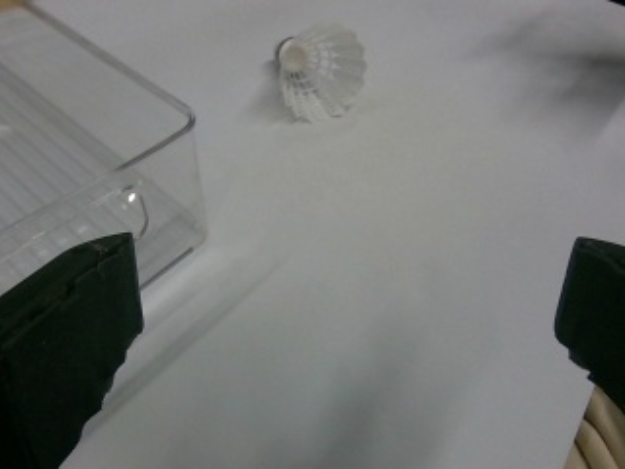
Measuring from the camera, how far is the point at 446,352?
204 millimetres

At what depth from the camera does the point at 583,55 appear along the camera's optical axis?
39.9cm

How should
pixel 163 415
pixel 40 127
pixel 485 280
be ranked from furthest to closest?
1. pixel 40 127
2. pixel 485 280
3. pixel 163 415

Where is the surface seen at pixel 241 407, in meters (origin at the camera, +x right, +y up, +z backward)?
(-0.030, -0.073, -0.179)

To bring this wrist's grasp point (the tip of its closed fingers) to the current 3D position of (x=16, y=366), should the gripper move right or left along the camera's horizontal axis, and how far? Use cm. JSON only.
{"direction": "left", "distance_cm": 4.8}

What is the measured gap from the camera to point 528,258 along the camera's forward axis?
0.245 meters

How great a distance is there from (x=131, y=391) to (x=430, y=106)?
277 mm

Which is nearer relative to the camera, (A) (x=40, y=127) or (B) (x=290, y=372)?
(B) (x=290, y=372)

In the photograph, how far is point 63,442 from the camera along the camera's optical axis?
0.065 m

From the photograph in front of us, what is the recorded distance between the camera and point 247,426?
0.174 metres

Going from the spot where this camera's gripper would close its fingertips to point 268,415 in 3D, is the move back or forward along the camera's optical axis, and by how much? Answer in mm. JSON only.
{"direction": "forward", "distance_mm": 64}

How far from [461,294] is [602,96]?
0.260 metres

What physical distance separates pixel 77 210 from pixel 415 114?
0.246 metres

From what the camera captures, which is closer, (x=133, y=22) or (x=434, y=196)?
(x=434, y=196)

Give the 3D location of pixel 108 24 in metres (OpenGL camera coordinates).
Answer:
(-0.169, 0.174, -0.347)

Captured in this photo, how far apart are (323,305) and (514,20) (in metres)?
0.390

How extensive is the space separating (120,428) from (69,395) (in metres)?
0.122

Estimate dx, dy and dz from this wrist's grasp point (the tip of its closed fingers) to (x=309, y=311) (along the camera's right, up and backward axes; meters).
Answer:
(-0.010, -0.031, -0.096)

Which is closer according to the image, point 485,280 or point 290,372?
point 290,372

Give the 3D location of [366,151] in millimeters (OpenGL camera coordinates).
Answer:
(36, 56, -286)

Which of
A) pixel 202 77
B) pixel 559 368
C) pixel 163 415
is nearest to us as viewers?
pixel 163 415

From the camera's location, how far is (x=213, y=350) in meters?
0.192

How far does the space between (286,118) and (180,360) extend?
18.1 cm

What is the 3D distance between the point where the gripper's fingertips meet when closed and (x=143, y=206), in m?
0.099

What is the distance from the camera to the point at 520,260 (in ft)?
0.798

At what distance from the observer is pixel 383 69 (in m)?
0.350

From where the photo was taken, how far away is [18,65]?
0.303 meters
